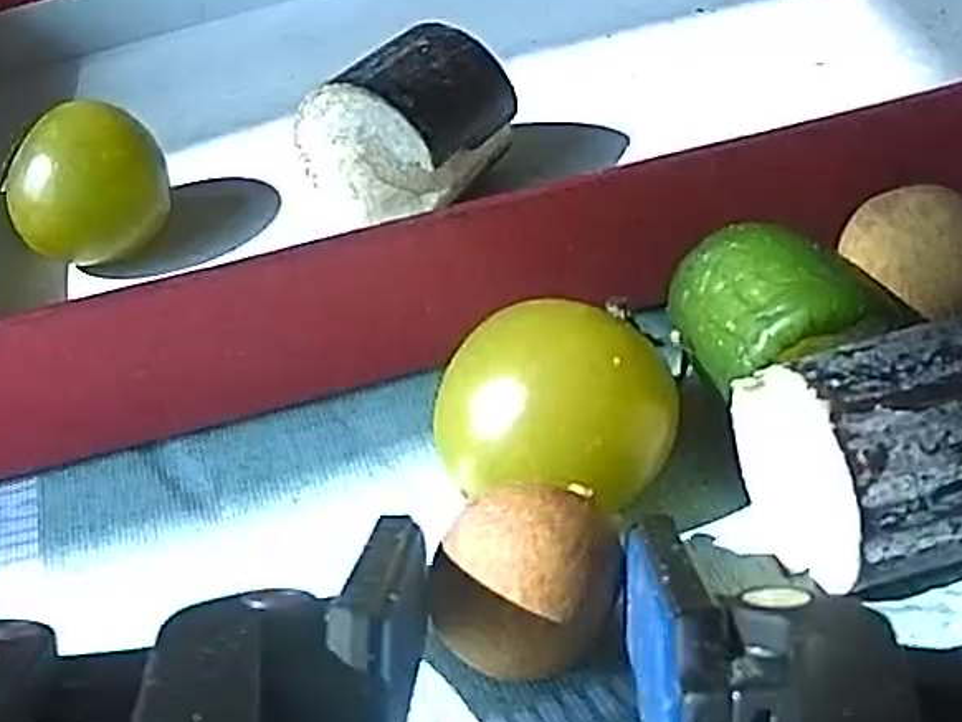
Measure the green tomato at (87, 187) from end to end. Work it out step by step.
True size ~ 3.4 cm
Endpoints: (63, 263), (115, 106)
Size in the image = sqrt((115 - 63)**2 + (263 - 106)**2) = 165 px
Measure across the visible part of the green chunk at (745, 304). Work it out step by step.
True size ~ 2.9 cm
Endpoints: (675, 332), (850, 263)
Size in the image = sqrt((850 - 675)**2 + (332 - 263)**2) = 188 px
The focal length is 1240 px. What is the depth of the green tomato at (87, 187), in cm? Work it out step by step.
Depth = focal length * true size / size in the image = 1240 * 3.4 / 165 = 25.6 cm
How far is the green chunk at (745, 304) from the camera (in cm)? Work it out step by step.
Depth = focal length * true size / size in the image = 1240 * 2.9 / 188 = 19.1 cm
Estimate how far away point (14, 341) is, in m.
0.18
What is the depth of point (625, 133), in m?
0.27
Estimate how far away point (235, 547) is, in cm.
18.5
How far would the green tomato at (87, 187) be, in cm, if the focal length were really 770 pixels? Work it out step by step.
Depth = focal length * true size / size in the image = 770 * 3.4 / 165 = 15.9 cm
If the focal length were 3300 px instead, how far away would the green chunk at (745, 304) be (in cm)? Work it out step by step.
Depth = focal length * true size / size in the image = 3300 * 2.9 / 188 = 50.9 cm
